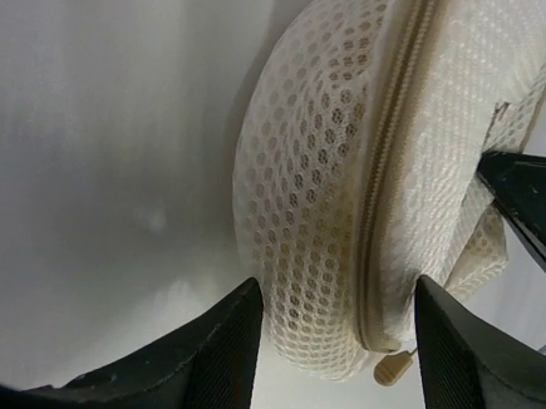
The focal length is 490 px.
1. How far are the tips of the gripper jaws from the bag at [321, 173]? Answer in metres. Return JSON.
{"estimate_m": 0.044}
